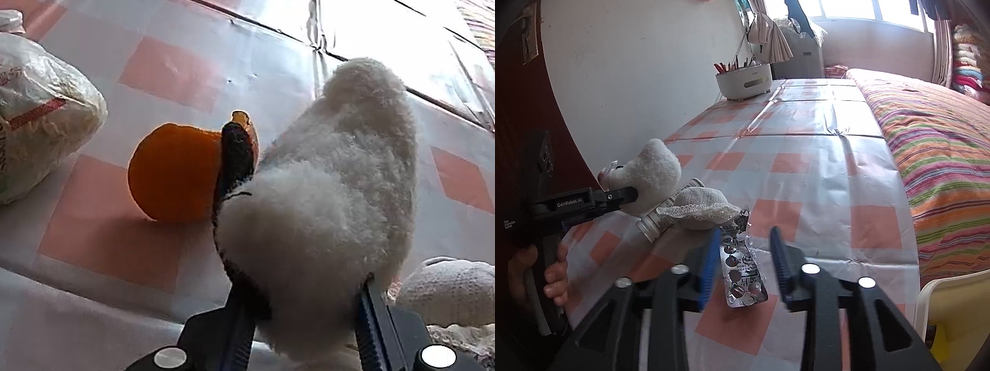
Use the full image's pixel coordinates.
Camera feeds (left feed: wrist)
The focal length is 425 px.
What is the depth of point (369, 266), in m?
0.11
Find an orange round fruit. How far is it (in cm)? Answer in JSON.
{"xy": [173, 178], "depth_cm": 16.5}
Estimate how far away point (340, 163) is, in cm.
11.8
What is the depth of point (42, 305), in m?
0.12
